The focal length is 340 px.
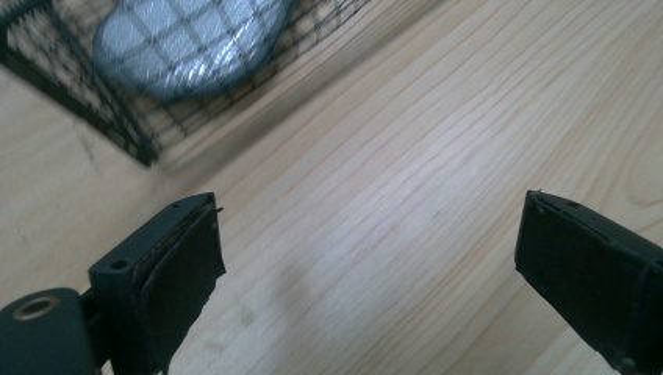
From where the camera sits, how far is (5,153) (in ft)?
0.582

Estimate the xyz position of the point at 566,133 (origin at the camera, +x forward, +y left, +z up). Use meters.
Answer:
(0.146, -0.102, 0.024)

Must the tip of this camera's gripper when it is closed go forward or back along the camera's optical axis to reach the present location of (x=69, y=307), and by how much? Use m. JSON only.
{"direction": "back", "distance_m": 0.058}

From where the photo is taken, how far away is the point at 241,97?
0.566 ft

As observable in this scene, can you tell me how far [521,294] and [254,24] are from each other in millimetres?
168

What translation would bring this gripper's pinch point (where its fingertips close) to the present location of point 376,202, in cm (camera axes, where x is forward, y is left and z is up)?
(3.2, -0.9, 0.1)

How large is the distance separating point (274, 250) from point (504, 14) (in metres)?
0.165

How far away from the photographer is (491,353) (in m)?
0.120

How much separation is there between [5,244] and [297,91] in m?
0.156

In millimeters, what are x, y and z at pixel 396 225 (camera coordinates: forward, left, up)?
(141, -27, -16)

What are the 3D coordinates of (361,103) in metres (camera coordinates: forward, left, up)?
(0.164, -0.015, 0.040)

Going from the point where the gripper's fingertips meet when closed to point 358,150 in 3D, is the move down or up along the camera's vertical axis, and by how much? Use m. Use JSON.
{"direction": "up", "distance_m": 0.024}

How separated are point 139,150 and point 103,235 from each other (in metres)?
0.042

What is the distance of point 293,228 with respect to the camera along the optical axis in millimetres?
145

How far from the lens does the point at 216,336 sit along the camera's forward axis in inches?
5.24

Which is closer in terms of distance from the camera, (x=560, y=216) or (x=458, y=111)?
(x=560, y=216)

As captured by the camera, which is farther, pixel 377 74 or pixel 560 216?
pixel 377 74

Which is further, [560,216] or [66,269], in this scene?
[66,269]

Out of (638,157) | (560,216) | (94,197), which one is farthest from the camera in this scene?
(94,197)

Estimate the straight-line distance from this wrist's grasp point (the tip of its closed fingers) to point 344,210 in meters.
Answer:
0.033

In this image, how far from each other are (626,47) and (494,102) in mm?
68

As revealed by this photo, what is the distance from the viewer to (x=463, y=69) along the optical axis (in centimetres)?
16.4

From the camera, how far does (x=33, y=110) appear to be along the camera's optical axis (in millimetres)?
186

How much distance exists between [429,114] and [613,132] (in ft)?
0.254

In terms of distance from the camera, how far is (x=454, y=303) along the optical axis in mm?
127

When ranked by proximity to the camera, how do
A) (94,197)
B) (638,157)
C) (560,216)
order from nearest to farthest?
(560,216)
(638,157)
(94,197)

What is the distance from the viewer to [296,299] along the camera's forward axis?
5.30 inches
